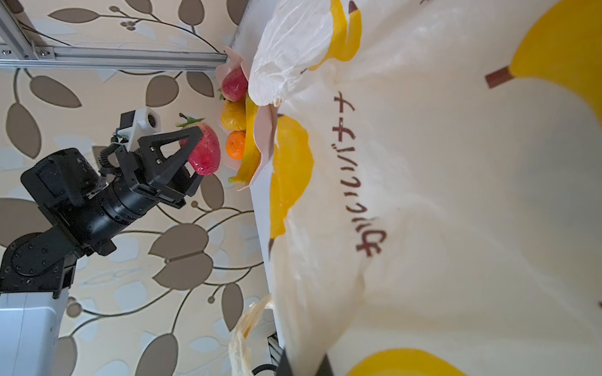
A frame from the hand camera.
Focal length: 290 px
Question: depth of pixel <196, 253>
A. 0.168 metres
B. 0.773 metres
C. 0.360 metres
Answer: B

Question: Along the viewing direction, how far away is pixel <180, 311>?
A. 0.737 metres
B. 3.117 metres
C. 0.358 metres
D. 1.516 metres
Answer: A

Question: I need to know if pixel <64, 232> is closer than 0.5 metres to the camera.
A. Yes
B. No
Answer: A

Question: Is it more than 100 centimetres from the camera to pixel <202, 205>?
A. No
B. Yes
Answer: A

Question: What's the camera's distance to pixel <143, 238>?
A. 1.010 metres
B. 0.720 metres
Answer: B

